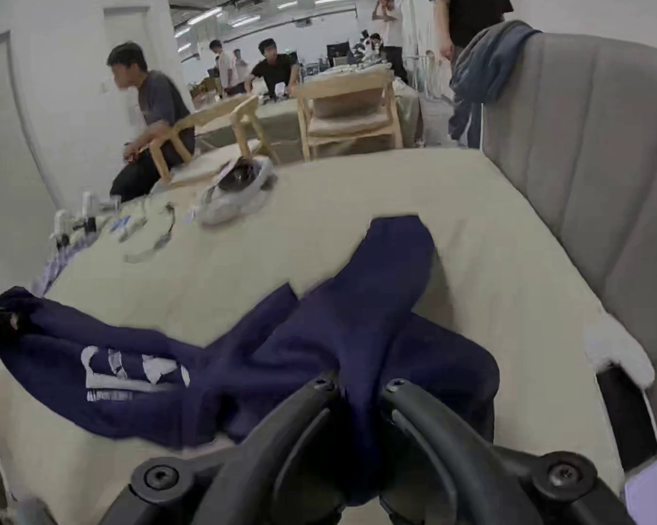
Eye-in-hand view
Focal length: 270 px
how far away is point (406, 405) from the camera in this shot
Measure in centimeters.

Maybe 7.5 centimeters.

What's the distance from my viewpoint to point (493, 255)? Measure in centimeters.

40.3 centimeters.

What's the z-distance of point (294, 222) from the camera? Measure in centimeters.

Its depth is about 60.0 centimeters.

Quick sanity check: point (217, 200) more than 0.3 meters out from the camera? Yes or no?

Yes

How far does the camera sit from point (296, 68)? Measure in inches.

Around 104.7 inches.

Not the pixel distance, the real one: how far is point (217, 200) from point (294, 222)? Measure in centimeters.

Roughly 21.9 centimeters.

